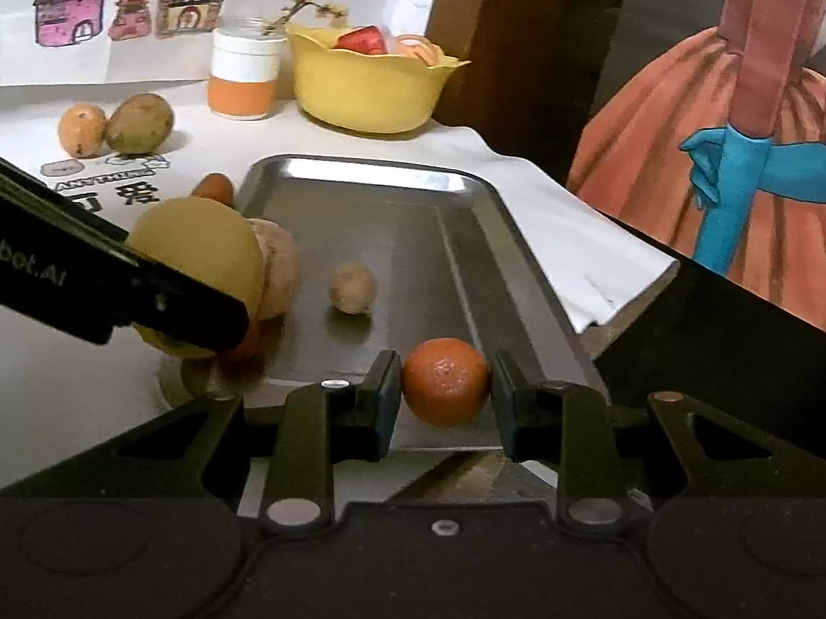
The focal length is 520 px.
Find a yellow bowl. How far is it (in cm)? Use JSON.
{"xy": [365, 93], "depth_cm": 52.0}
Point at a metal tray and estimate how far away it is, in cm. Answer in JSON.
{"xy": [449, 258], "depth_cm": 35.2}
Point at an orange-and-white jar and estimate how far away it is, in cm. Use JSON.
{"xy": [246, 59], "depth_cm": 48.7}
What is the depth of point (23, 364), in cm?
16.7
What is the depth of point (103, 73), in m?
0.417
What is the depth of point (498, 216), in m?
0.393
